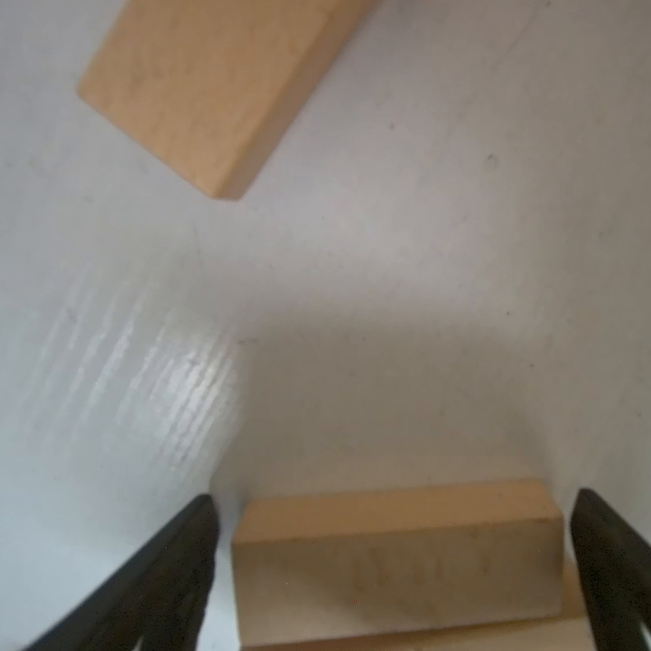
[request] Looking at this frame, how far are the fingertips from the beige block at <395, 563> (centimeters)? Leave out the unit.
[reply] 1.1
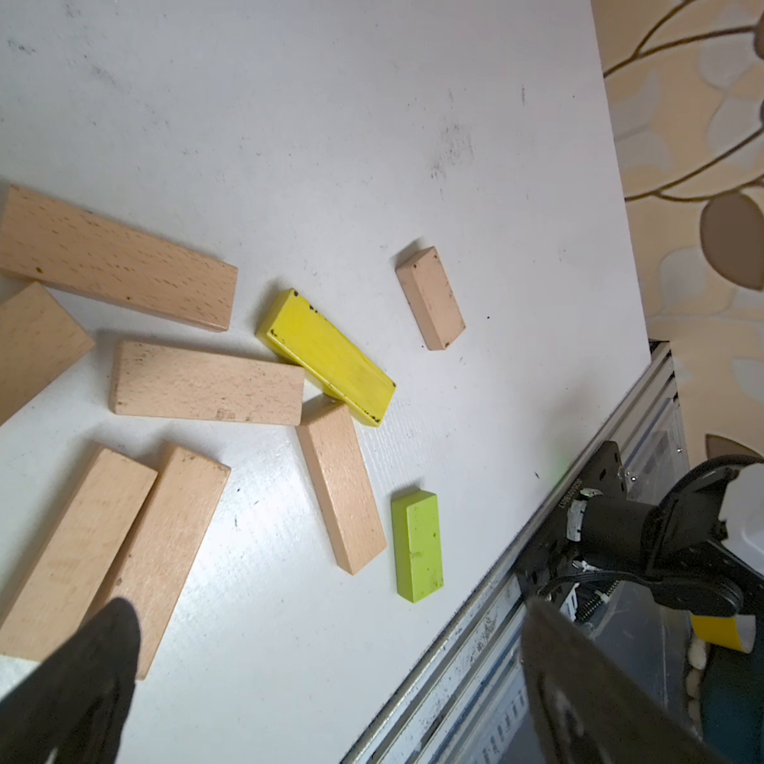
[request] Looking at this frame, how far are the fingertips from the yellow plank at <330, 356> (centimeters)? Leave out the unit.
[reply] 14.9
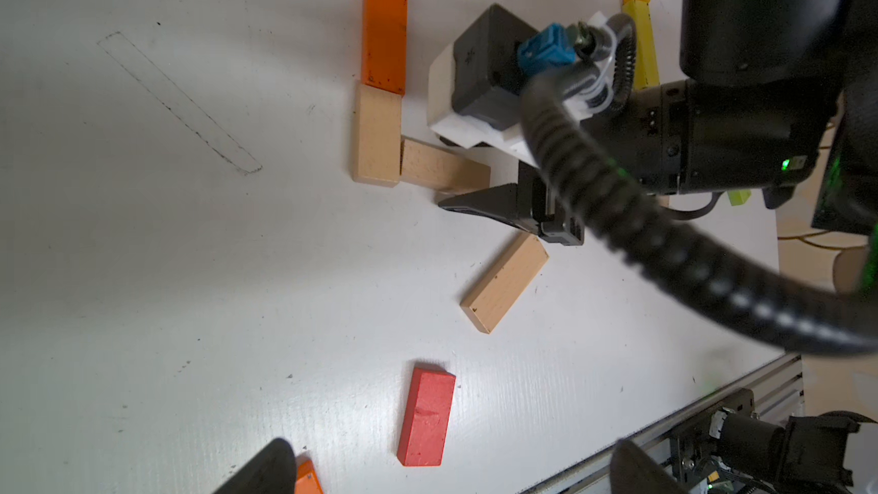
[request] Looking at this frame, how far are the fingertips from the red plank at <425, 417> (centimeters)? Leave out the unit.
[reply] 15.4
